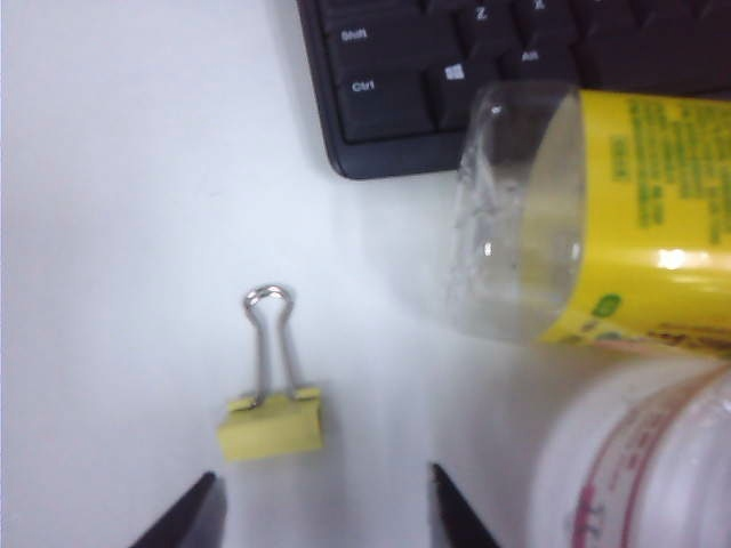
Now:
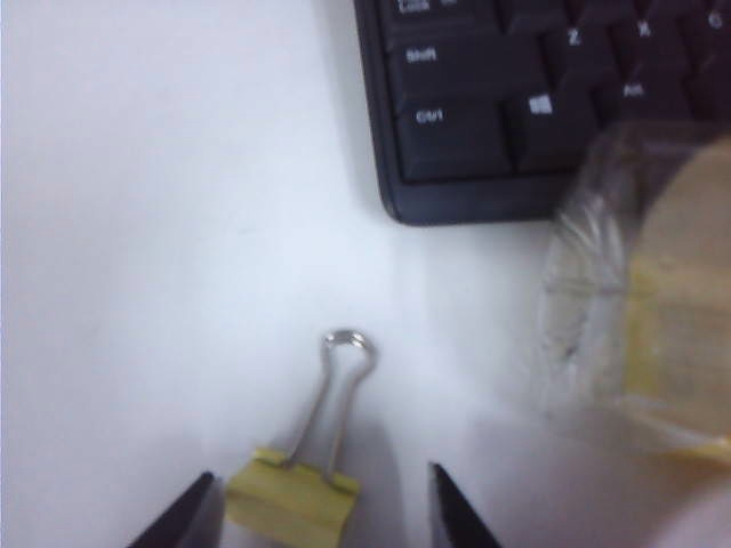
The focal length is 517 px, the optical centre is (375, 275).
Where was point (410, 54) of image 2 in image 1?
[345, 33]
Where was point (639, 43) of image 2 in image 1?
[535, 16]
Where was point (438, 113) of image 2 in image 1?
[370, 83]
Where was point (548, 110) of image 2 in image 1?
[461, 76]
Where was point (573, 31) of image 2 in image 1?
[481, 8]
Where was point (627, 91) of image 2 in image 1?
[525, 58]
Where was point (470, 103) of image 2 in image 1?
[396, 73]
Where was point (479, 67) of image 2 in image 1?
[403, 42]
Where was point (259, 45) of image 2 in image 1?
[217, 28]
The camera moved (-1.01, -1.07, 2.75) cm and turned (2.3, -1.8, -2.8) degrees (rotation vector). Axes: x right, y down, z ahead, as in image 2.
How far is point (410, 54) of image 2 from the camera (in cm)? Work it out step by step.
In image 1: (345, 33)
Lens distortion: small
Without the rotation = (345, 33) rotated by (-2.3, 1.8, 2.8) degrees = (373, 57)
Shift in x = 373 - 410 = -37 px
Pixels from centre = 373 - 375 = -2 px
Depth = (focal length * move right - pixels from centre * move ahead) / shift = (517 * (-1.01) - (-2) * 2.75) / (-37) = (-522.17 - (-5.5)) / (-37) = -516.67 / (-37) = 14.0 cm
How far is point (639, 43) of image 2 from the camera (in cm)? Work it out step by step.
In image 1: (535, 16)
Lens distortion: small
Without the rotation = (535, 16) rotated by (-2.3, 1.8, 2.8) degrees = (562, 47)
Shift in x = 562 - 639 = -77 px
Pixels from centre = 562 - 375 = 187 px
Depth = (focal length * move right - pixels from centre * move ahead) / shift = (517 * (-1.01) - 187 * 2.75) / (-77) = (-522.17 - 514.25) / (-77) = -1036.42 / (-77) = 13.5 cm
